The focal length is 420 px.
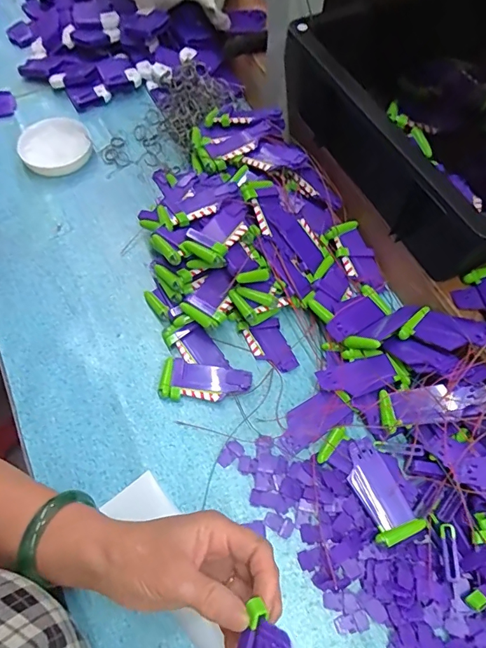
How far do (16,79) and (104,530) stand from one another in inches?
26.70

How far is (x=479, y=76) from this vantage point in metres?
0.57

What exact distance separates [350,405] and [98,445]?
247 millimetres

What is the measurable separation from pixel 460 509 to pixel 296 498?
0.14 metres

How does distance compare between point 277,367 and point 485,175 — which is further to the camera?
point 485,175

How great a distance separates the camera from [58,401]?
41.4cm

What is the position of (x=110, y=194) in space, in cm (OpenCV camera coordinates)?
(-17.0, -15.9, 56.3)

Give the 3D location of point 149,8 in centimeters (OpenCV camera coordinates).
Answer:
(-13.3, -43.4, 66.0)

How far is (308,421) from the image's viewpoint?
40.2 cm

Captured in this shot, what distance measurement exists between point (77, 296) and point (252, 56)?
15.61 inches

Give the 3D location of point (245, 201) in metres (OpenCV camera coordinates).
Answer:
(0.002, -0.124, 0.470)

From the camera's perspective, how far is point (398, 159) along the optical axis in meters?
0.41

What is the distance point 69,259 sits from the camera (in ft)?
1.67

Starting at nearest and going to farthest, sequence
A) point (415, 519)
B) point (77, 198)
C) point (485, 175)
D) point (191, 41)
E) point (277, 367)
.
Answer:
point (415, 519) < point (277, 367) < point (485, 175) < point (77, 198) < point (191, 41)

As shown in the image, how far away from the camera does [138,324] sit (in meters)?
0.46

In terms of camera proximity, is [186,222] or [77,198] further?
[77,198]

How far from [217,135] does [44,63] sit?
1.114 feet

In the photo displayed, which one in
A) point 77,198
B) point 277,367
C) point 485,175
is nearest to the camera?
point 277,367

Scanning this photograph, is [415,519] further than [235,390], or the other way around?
[235,390]

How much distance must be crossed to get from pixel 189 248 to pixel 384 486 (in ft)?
0.96

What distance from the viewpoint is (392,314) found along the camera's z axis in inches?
18.53

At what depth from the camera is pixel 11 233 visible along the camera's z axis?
531mm

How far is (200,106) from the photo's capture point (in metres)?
0.60
